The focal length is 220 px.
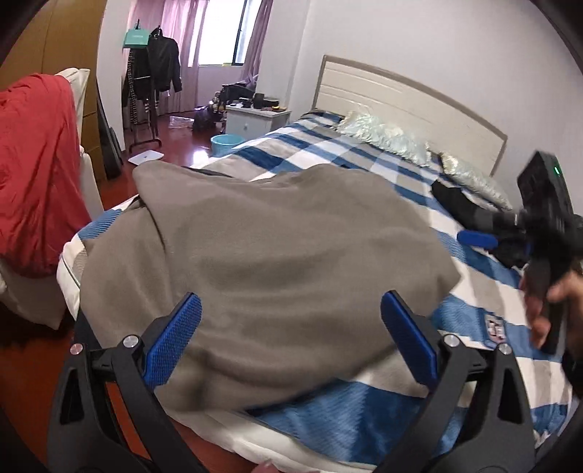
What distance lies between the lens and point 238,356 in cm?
15.1

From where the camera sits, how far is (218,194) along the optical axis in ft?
0.825

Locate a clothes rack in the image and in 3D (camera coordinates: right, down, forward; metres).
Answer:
(153, 80), at (-1.360, -1.543, 1.503)

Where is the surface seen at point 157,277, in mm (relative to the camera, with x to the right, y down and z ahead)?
(-109, 33, 158)

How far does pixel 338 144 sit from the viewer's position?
121.2 centimetres

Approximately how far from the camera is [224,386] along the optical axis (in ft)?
0.468

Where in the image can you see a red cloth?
(36, 164)

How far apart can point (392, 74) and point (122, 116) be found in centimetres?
256.8

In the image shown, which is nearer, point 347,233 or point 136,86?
point 347,233

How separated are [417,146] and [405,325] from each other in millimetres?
1737

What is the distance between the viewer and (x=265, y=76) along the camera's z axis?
68.73 inches

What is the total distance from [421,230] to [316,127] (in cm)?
126.8

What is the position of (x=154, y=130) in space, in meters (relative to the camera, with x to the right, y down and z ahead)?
(-1.482, -1.152, 1.914)

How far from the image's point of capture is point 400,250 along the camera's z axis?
10.81 inches

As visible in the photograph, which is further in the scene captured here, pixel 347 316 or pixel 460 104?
pixel 460 104

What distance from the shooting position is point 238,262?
7.61 inches

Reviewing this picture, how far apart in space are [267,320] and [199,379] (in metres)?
0.076

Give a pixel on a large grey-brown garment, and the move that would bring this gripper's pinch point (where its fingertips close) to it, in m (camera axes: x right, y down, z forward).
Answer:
(277,255), offset (-0.012, -0.017, 0.077)

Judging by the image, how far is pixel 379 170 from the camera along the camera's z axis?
41.21 inches

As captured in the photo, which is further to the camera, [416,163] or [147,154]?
[147,154]
